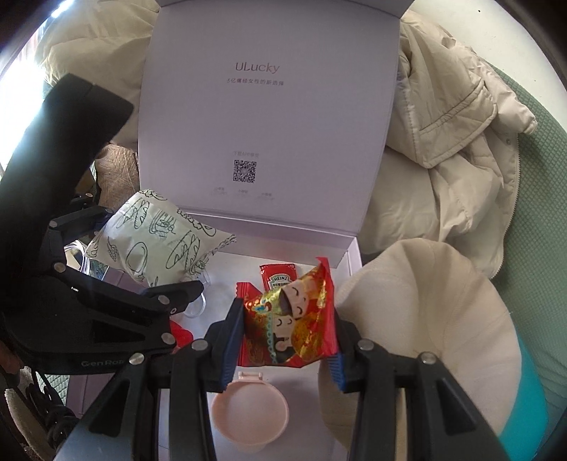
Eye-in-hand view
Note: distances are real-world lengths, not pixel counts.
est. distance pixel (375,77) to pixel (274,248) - 18.4 cm
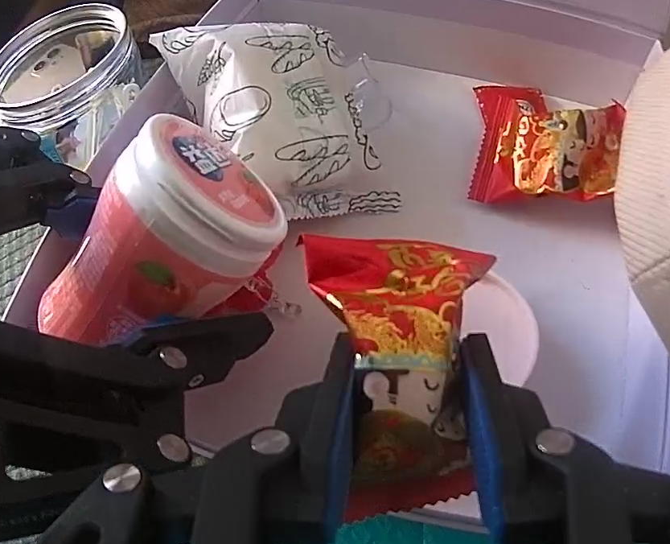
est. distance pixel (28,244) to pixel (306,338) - 15.8 cm
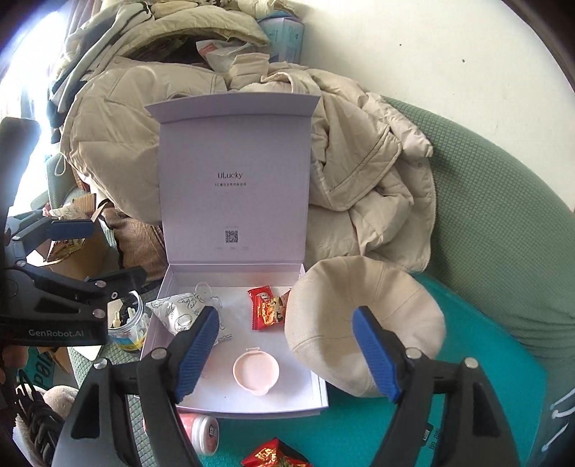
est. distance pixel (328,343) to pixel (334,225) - 20.0 cm
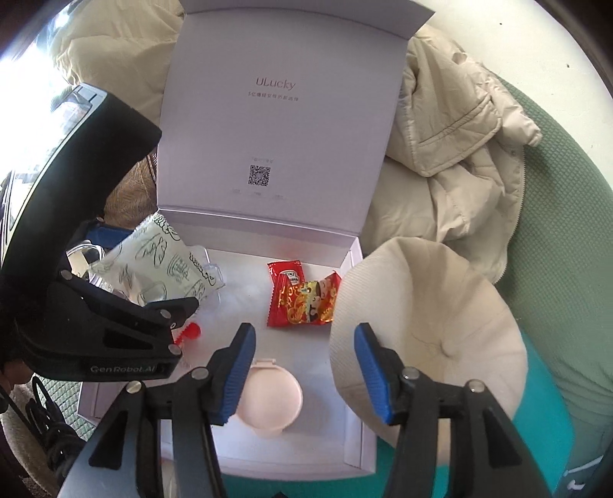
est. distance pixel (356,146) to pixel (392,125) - 4.5 cm
